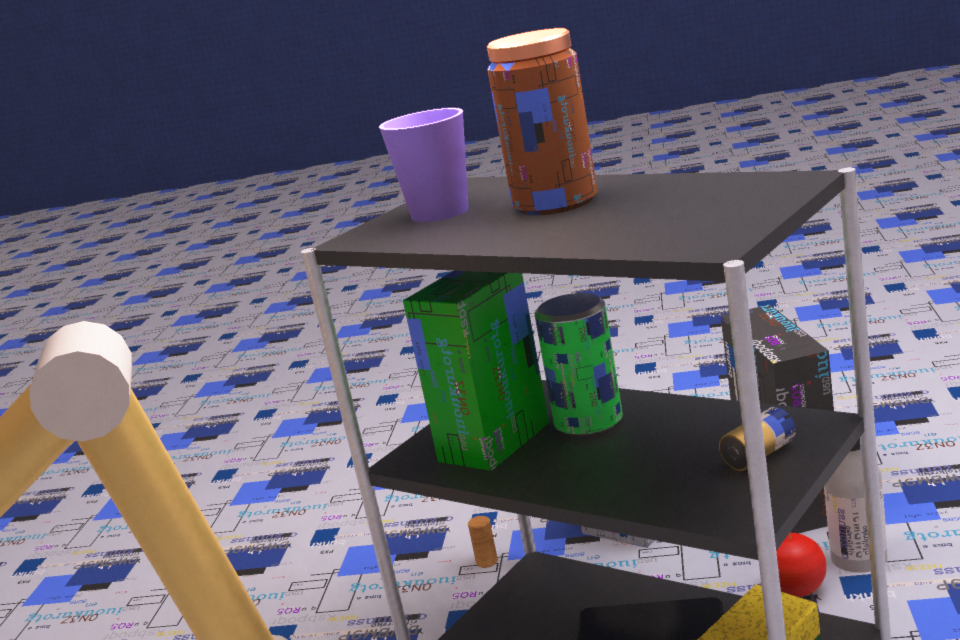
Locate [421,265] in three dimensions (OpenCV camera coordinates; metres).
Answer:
(-0.048, -0.045, 0.953)

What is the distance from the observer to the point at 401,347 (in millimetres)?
2087

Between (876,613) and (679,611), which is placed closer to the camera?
(876,613)

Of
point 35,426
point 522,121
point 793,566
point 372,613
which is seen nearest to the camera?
point 35,426

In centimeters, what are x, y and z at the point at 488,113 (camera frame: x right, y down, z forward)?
(2.7, -66.7, 374.3)

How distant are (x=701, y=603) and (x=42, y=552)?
0.926m

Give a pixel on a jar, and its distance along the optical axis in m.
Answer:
[542,122], 0.955 m

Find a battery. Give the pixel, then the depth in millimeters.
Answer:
[773,435], 971 millimeters

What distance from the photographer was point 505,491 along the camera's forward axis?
1012 millimetres

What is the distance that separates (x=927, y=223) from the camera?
2.191 m

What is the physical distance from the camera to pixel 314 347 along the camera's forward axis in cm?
217.3

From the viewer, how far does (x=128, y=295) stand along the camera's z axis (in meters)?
2.766

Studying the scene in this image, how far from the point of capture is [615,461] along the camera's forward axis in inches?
40.42

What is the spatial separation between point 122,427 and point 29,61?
334.1 centimetres

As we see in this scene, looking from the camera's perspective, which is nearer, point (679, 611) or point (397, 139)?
point (397, 139)

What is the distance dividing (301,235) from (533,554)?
182.5 cm

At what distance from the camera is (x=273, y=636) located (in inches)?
41.51

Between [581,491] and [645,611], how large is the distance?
0.826 feet

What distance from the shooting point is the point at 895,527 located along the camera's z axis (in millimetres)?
1269
